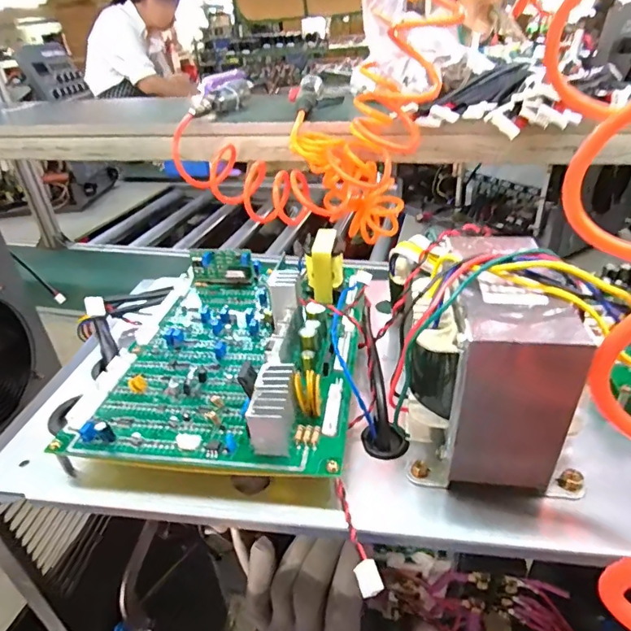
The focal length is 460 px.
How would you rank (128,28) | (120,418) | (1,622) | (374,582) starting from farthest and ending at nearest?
(128,28) → (1,622) → (120,418) → (374,582)

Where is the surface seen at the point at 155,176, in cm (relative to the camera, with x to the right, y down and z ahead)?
(-68.0, -59.3, 193.7)

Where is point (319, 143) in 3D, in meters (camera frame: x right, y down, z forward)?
(0.006, -0.231, 0.611)

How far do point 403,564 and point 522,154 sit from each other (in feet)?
1.823

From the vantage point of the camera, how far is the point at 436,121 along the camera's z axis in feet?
2.026

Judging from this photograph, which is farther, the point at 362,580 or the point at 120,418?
the point at 120,418

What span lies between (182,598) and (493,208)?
1.156 meters

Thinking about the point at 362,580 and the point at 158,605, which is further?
the point at 158,605

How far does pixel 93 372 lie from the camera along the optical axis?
376 mm

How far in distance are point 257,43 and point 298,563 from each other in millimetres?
2786

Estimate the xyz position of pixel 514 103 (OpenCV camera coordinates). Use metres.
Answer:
(0.256, -0.272, 0.586)

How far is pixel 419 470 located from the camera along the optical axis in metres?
0.263

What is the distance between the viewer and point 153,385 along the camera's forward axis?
31.5cm

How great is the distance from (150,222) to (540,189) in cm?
123.3

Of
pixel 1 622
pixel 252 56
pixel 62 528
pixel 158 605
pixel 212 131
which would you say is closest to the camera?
pixel 62 528

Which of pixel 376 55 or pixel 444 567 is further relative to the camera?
pixel 376 55

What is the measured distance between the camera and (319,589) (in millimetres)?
288

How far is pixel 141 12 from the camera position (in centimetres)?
192.6

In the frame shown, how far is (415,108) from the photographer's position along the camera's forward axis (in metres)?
0.601

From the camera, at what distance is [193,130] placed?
0.717 meters

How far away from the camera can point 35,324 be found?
72.7 centimetres

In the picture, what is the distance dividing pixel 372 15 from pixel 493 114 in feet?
0.639
